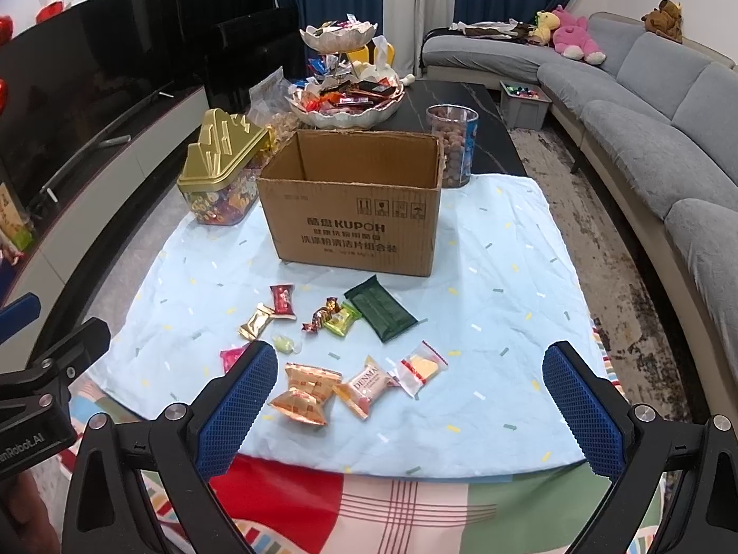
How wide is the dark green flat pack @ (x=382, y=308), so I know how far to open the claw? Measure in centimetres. 4.7
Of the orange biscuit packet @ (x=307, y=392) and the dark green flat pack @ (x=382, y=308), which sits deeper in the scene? dark green flat pack
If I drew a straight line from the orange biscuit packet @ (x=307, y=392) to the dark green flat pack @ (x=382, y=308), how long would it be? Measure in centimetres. 14.9
